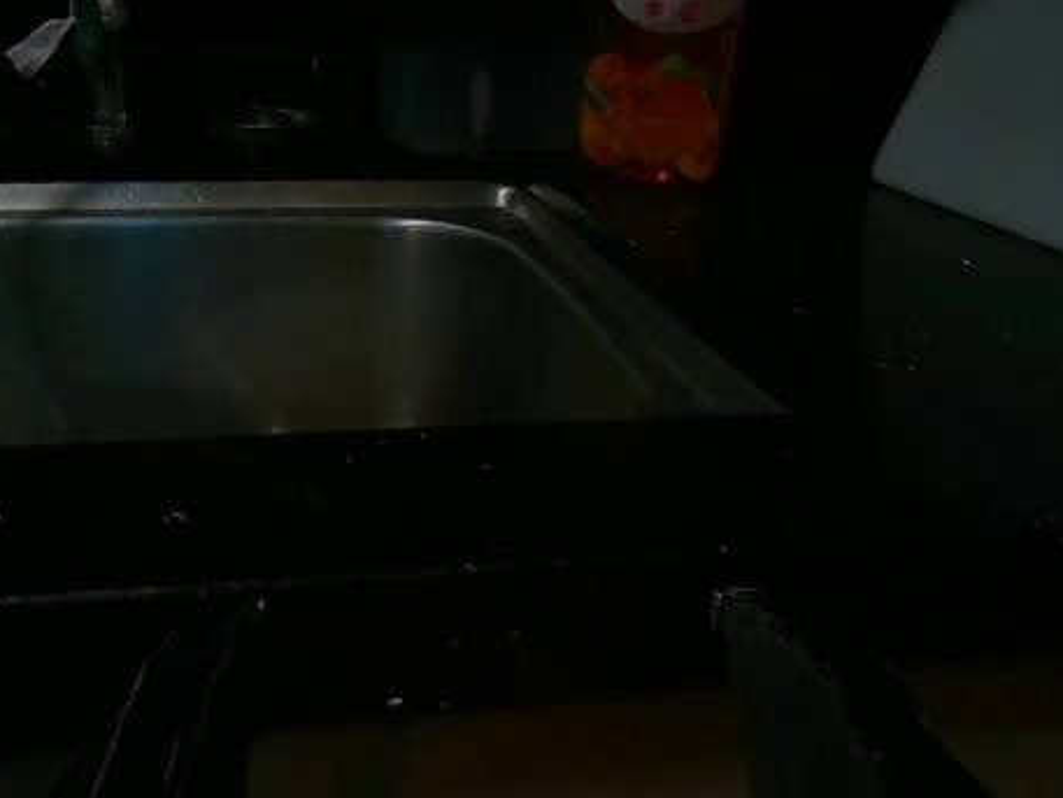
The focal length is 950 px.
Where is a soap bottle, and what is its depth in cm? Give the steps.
Pixel: (657, 91)
Opposite edges: (600, 47), (731, 67)
Size in the image = √((731 - 600)² + (67 - 47)²) = 133 px
True size ≈ 7.9 cm
Depth = focal length · true size / size in the image = 950 · 7.9 / 133 = 56.4 cm
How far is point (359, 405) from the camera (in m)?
0.70
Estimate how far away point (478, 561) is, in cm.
22.6
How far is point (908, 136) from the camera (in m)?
0.61
